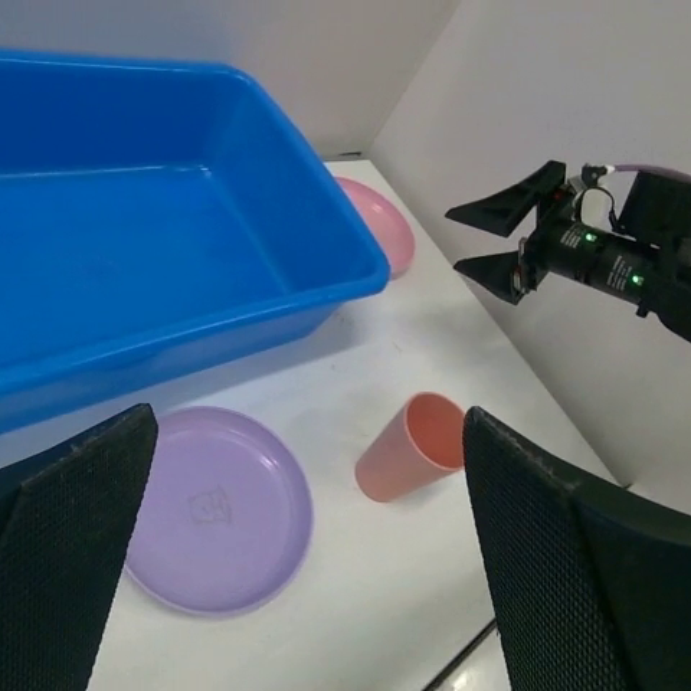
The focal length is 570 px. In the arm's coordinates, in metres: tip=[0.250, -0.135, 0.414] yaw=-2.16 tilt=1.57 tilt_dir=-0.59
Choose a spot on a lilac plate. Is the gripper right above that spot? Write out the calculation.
Lilac plate: pixel (223, 521)
Where the gripper would land: (95, 667)
Offset right in the image ≈ 0.085 m
Offset up in the image ≈ 0.132 m
Image right, in the arm's axes = (cos(yaw), sin(yaw)) = (cos(-2.16), sin(-2.16)) = (-0.556, -0.831)
Image up, in the arm's axes = (-sin(yaw), cos(yaw)) = (0.831, -0.556)
Move = offset right × image right + offset up × image up = 0.085 × (-0.556, -0.831) + 0.132 × (0.831, -0.556) = (0.062, -0.144) m
Goal = tip + move = (0.250, -0.135) + (0.062, -0.144) = (0.312, -0.279) m
Distance to move = √(0.062² + (-0.144)²) = 0.157 m
Lined up (within 0.02 m)? 0.157 ≥ 0.02, so no
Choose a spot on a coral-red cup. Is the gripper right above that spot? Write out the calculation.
Coral-red cup: pixel (416, 452)
Where the gripper would land: (95, 667)
Offset right in the image ≈ 0.231 m
Offset up in the image ≈ 0.182 m
Image right, in the arm's axes = (cos(yaw), sin(yaw)) = (cos(-2.16), sin(-2.16)) = (-0.556, -0.831)
Image up, in the arm's axes = (-sin(yaw), cos(yaw)) = (0.831, -0.556)
Move = offset right × image right + offset up × image up = 0.231 × (-0.556, -0.831) + 0.182 × (0.831, -0.556) = (0.023, -0.293) m
Goal = tip + move = (0.250, -0.135) + (0.023, -0.293) = (0.273, -0.428) m
Distance to move = √(0.023² + (-0.293)²) = 0.294 m
Lined up (within 0.02 m)? 0.294 ≥ 0.02, so no
